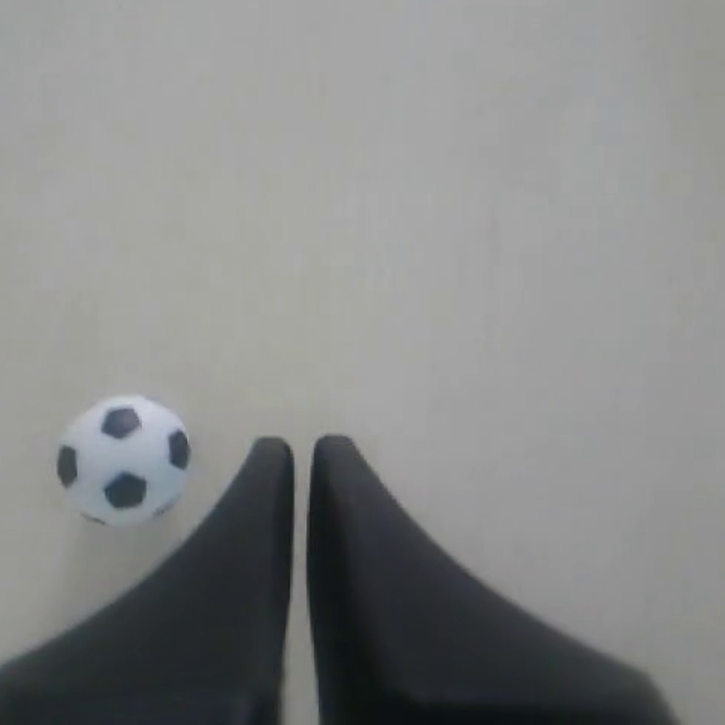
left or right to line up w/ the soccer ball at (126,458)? That's left.
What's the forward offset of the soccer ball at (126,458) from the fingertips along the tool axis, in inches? 2.5 inches ahead.
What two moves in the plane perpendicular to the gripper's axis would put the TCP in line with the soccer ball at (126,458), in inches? Go 1.8 inches left and 0.9 inches down.
